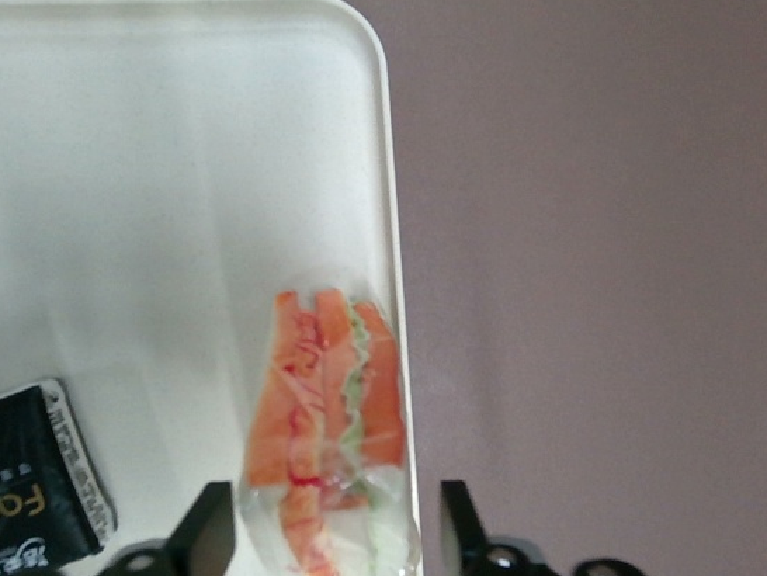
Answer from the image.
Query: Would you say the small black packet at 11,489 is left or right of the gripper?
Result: left
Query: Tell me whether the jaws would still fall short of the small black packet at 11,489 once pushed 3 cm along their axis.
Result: yes
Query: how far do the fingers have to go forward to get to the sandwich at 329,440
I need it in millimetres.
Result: 20
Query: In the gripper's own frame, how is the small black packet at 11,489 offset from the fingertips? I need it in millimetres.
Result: 131 left, 22 down, 50 forward
